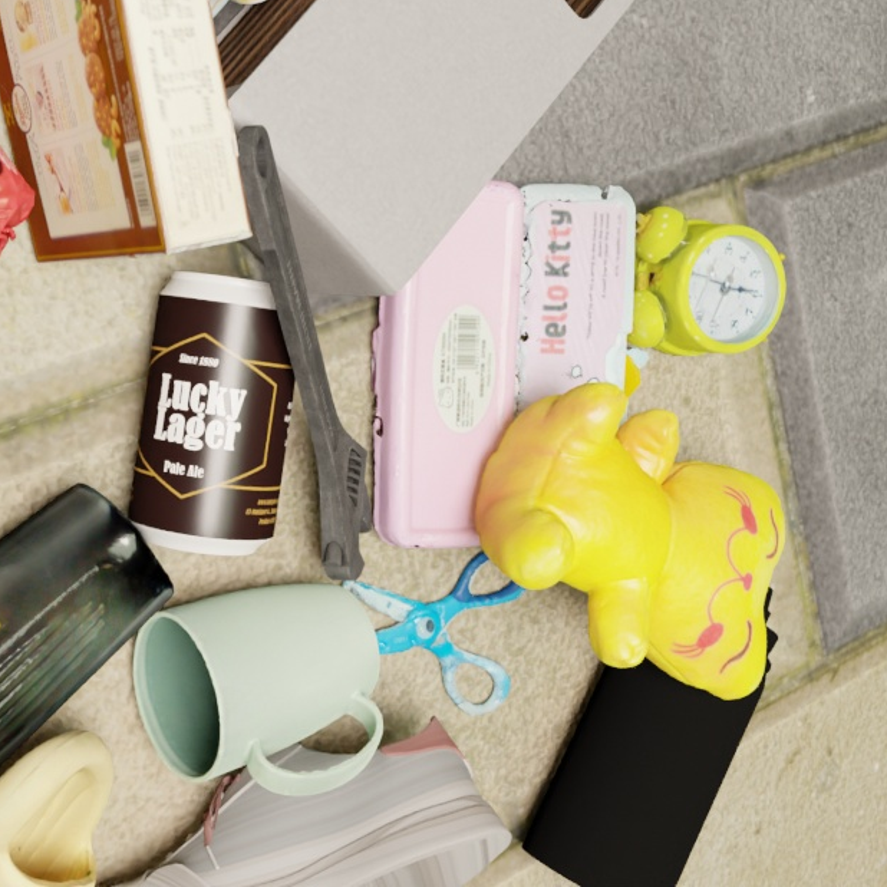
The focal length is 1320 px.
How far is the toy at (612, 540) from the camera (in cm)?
69.2
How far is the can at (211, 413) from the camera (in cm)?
63.5
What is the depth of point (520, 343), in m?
0.699
